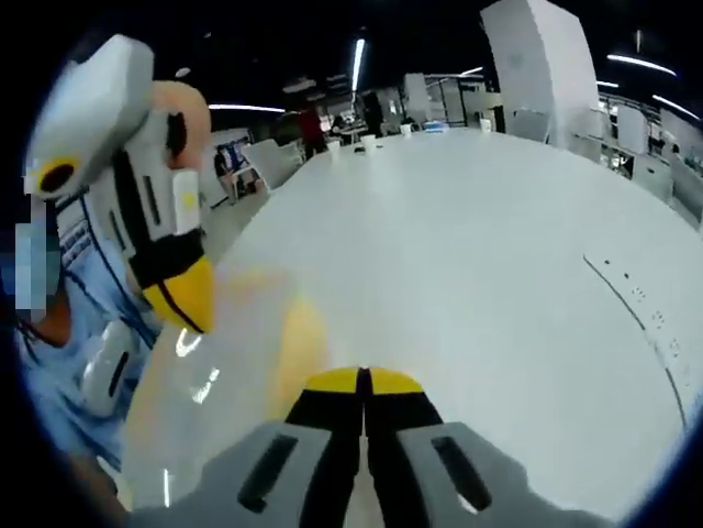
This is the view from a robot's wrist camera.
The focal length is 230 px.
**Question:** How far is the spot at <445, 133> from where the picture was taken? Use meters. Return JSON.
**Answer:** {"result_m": 1.160}

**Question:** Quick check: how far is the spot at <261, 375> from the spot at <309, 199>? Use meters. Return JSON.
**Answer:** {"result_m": 0.474}

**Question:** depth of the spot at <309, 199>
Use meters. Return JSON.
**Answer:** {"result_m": 0.562}

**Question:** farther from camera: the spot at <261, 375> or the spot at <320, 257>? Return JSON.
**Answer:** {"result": "spot at <320, 257>"}

